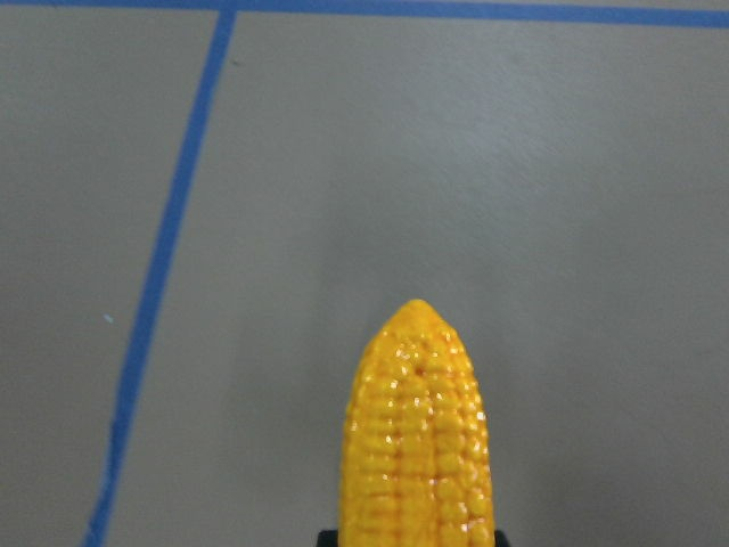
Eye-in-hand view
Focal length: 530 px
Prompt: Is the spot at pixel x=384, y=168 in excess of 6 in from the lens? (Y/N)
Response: Y

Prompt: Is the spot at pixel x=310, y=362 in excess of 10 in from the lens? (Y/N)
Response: N

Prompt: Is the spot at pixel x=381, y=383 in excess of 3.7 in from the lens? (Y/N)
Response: Y

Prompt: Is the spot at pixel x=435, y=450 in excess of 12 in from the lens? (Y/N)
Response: N

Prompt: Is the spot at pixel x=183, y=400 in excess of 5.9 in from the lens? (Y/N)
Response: Y

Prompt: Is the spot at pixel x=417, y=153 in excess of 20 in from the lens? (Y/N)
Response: N

